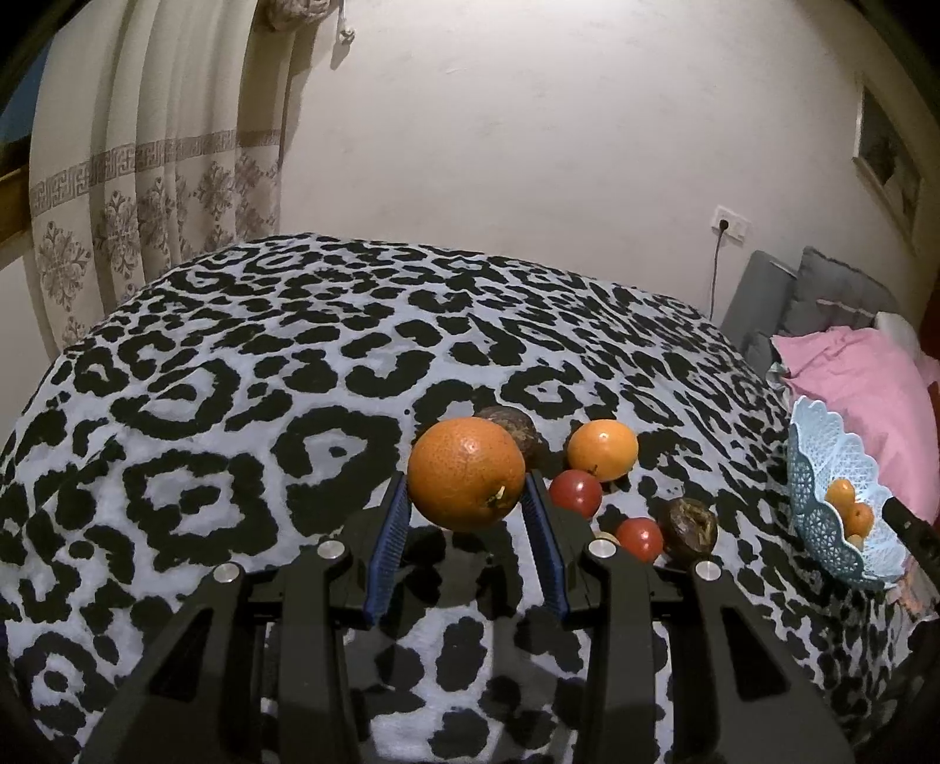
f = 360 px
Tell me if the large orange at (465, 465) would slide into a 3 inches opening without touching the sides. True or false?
True.

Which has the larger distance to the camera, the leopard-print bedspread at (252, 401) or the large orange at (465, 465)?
The leopard-print bedspread is further away.

